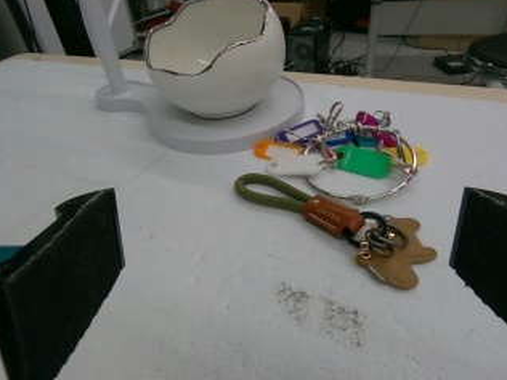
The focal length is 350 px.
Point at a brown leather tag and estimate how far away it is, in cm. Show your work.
Pixel: (334, 215)
Opposite edges: (307, 204), (359, 229)
Apparent size = √((359 - 307)² + (229 - 204)²) = 58 px
Physical size ≈ 3.9 cm
Distance = focal length · physical size / apparent size = 350 · 3.9 / 58 = 23.5 cm
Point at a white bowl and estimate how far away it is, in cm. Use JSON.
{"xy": [227, 77], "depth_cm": 29.2}
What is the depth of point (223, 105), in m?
0.316
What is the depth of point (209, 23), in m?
0.363
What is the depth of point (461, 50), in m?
2.048
